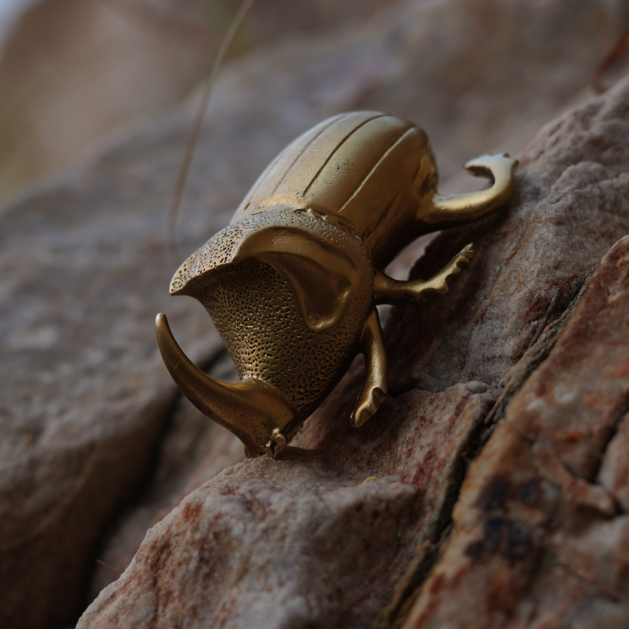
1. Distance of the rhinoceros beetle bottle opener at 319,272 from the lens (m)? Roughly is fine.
0.16 m, roughly.
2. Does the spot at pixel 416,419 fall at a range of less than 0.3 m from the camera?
yes
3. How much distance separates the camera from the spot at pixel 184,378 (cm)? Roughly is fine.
I'd say 15 cm.
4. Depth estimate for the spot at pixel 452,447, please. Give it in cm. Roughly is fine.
Approximately 14 cm.
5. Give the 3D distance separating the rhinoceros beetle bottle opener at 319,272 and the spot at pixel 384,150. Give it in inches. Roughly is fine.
Straight line: 1 in.
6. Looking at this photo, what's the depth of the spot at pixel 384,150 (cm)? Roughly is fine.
I'd say 17 cm.
